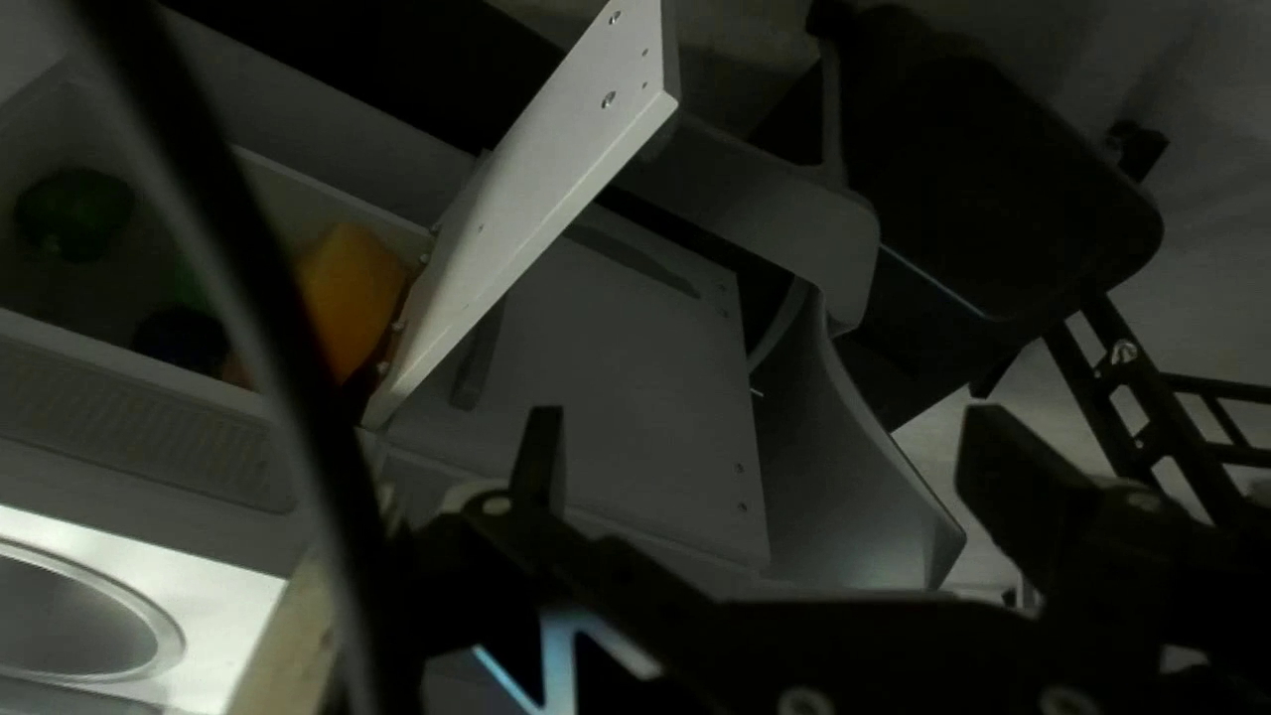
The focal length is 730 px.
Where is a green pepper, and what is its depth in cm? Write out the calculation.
Location: (74, 211)
Opposite edges: (63, 261), (82, 167)
Span in pixels = √((82 - 63)² + (261 - 167)²) = 96 px
Actual span ≈ 6.0 cm
Depth = focal length · actual span / span in pixels = 730 · 6.0 / 96 = 45.6 cm
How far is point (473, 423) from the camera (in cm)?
39.4
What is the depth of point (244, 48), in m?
0.55
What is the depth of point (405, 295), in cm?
48.2
